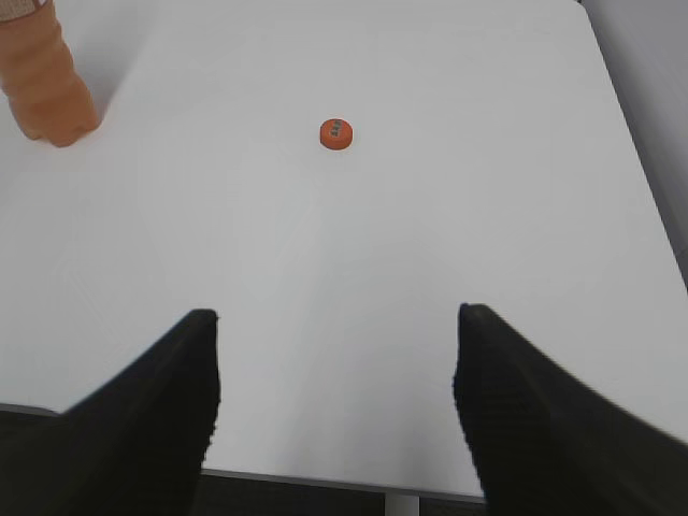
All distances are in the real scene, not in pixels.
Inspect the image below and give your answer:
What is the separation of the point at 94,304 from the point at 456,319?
0.246 metres

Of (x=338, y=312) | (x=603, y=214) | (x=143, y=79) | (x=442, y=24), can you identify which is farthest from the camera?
(x=442, y=24)

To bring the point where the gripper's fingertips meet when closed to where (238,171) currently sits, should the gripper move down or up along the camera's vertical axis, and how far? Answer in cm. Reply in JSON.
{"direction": "up", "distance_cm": 8.1}

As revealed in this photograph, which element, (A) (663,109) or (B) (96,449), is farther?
(A) (663,109)

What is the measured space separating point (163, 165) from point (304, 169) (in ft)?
0.377

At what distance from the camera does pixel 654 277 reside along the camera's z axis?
40.7 cm

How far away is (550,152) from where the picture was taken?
0.483 metres

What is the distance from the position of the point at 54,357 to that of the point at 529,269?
0.332 m

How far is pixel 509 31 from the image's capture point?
59.6 centimetres

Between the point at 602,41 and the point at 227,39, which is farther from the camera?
the point at 602,41

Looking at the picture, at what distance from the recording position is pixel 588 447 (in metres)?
0.068

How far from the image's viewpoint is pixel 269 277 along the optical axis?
0.377 metres

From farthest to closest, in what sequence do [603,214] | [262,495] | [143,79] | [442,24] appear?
[442,24] > [143,79] > [603,214] > [262,495]

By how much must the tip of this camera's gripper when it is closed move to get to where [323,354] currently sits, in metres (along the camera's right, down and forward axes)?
(-0.014, 0.051, 0.225)

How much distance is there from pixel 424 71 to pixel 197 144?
0.242 m

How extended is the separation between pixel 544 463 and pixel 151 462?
0.058 m

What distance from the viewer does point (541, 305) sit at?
38.3cm

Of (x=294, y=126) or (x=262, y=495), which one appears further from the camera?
(x=294, y=126)

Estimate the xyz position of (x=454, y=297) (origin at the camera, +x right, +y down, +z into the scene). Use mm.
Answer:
(78, 42, 381)

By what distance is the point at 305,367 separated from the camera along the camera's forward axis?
0.340 m

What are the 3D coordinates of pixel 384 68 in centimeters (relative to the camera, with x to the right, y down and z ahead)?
(3.8, -17.3, 53.7)

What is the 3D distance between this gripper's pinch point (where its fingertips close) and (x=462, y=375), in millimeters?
28

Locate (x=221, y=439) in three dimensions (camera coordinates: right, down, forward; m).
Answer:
(-0.073, 0.117, 0.310)

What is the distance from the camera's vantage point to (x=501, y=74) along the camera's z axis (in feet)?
1.795

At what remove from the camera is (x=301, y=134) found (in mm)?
469

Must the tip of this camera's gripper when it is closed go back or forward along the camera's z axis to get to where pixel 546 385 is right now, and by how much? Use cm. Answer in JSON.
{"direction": "back", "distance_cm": 3.7}

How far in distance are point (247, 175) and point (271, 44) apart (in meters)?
0.184
